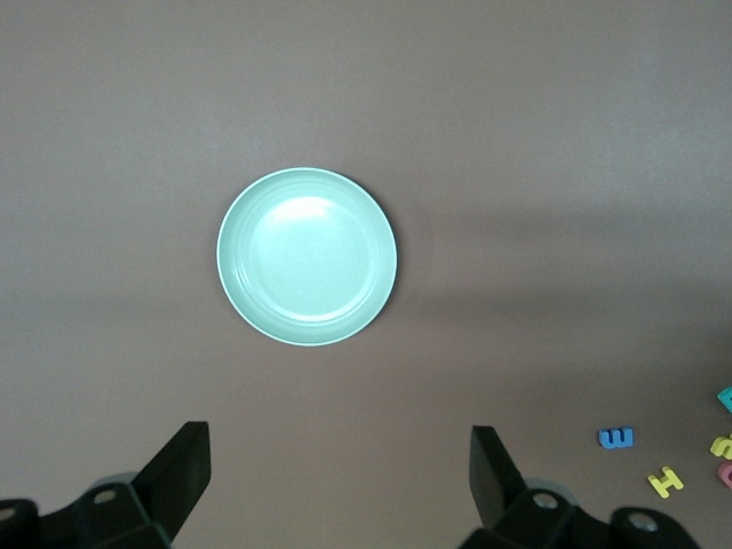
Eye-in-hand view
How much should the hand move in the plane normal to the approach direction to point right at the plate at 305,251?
Left by 6.3 cm, up by 6.4 cm
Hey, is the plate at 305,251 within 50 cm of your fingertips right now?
Yes
